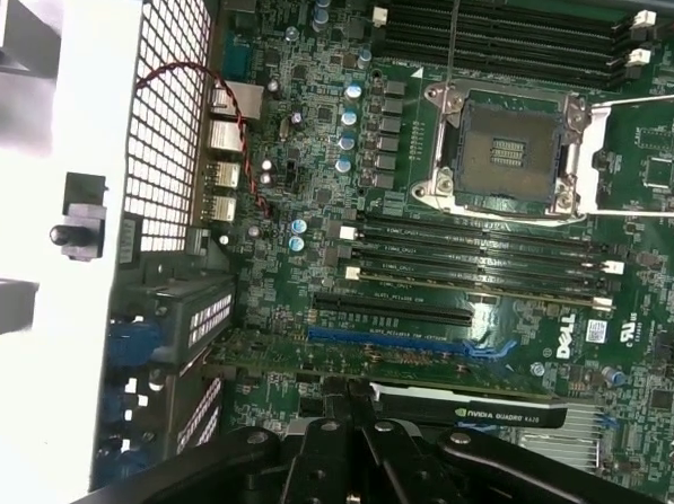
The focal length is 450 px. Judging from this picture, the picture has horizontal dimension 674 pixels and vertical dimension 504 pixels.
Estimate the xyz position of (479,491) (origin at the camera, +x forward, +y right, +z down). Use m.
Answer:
(0.095, 0.031, 0.051)

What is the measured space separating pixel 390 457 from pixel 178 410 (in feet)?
0.293

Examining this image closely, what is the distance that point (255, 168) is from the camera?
9.72 inches

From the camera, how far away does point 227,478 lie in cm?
8.8

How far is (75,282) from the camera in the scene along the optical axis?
99mm

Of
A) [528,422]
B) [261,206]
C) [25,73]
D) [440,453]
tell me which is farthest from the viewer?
[25,73]

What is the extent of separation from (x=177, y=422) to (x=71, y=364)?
0.062m

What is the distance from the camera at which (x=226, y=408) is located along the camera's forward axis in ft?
0.816

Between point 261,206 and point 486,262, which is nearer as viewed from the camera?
point 261,206

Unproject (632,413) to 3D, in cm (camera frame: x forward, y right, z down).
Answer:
(26.2, 17.5, 9.5)

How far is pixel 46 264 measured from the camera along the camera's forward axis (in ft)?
0.323

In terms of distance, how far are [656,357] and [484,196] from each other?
0.463ft

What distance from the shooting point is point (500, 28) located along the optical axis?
0.831ft

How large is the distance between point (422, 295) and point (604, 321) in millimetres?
109

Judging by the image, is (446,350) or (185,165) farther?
(446,350)

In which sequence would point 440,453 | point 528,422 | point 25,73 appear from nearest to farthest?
1. point 440,453
2. point 528,422
3. point 25,73

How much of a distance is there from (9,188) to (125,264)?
0.200 m

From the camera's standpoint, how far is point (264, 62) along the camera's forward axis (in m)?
0.248

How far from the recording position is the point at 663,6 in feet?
0.832

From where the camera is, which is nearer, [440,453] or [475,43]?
[440,453]

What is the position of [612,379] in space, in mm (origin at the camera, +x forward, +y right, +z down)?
(258, 160, 74)

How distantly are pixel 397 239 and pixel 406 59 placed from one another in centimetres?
10.2

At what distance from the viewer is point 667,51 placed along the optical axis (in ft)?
0.853
